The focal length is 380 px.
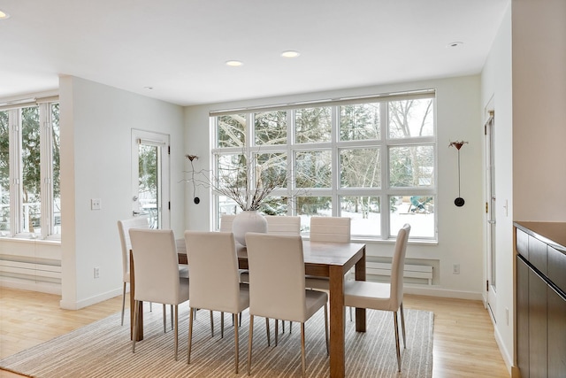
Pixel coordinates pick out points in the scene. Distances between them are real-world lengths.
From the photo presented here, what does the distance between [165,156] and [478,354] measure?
444 cm

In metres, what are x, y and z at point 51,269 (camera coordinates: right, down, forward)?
(-2.84, 0.99, 4.70)

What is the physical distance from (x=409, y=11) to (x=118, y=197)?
3768 mm

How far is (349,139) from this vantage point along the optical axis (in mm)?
4945

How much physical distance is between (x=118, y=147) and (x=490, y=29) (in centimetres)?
407

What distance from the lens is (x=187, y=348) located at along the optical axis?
3.07m

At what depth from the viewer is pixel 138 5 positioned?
2.53 m

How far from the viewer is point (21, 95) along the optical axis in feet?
16.4

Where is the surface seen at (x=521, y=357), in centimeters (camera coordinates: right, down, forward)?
(149, 105, 239)

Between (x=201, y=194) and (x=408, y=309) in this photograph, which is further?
(x=201, y=194)

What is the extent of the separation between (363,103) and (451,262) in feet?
7.07

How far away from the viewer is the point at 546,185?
243cm

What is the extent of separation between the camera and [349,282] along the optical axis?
3.12 metres

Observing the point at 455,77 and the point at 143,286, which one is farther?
the point at 455,77

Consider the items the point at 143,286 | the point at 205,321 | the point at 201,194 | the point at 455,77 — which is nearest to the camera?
the point at 143,286

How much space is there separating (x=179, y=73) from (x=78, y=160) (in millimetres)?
1446

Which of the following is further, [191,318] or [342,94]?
[342,94]

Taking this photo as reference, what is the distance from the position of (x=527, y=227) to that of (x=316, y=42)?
2.12 m

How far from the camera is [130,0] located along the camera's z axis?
2.46 meters

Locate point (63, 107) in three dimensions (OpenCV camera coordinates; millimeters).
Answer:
(-2373, -878, 4133)

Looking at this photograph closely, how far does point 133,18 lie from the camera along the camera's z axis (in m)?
2.72

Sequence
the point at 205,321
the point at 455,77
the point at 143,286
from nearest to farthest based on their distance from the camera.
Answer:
the point at 143,286 → the point at 205,321 → the point at 455,77

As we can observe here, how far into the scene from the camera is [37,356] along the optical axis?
9.66 feet
